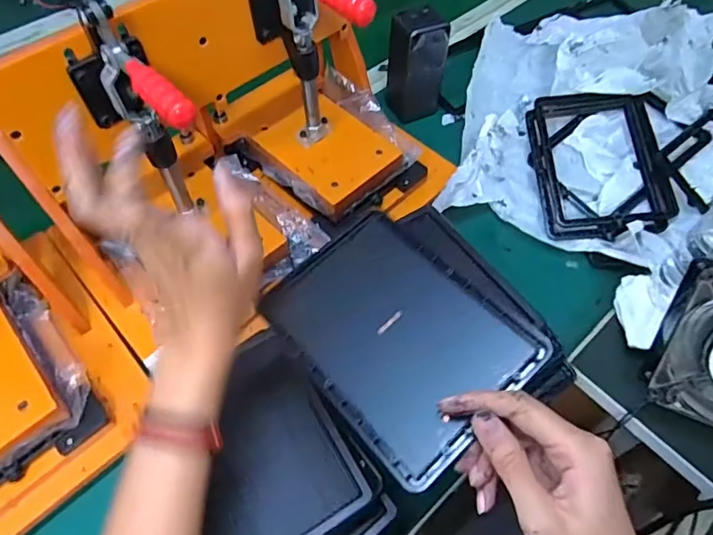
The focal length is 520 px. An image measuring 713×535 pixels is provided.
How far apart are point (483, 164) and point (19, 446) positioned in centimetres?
50.2

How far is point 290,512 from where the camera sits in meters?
0.381

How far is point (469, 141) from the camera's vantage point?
61.0 centimetres

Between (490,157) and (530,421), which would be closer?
(530,421)

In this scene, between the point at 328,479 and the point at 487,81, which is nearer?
the point at 328,479

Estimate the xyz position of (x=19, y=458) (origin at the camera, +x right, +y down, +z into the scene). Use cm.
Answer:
(-25.8, 14.5, 41.8)

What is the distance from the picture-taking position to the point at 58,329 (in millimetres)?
483

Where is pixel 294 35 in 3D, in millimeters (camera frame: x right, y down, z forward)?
(-56, -208, 452)

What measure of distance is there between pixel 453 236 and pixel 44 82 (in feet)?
1.131

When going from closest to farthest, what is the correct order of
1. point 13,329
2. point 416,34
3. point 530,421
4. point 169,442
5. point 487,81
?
point 530,421 → point 169,442 → point 13,329 → point 416,34 → point 487,81

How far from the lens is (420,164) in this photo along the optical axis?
57.0 centimetres

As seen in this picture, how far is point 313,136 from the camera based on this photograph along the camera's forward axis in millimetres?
550

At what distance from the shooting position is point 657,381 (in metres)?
0.425

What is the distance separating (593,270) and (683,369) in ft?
0.424

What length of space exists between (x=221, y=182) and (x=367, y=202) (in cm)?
26.5

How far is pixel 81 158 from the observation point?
25.9 centimetres

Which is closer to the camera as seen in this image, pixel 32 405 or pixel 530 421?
pixel 530 421

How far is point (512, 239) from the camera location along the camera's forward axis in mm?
560

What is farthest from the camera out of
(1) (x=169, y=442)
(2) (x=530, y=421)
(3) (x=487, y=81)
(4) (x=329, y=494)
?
(3) (x=487, y=81)

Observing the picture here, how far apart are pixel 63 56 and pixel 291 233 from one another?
238 millimetres

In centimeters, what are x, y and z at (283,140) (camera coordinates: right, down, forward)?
(-7.9, -13.9, 55.9)

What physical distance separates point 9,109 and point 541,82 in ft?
1.846

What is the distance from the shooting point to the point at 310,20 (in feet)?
1.467
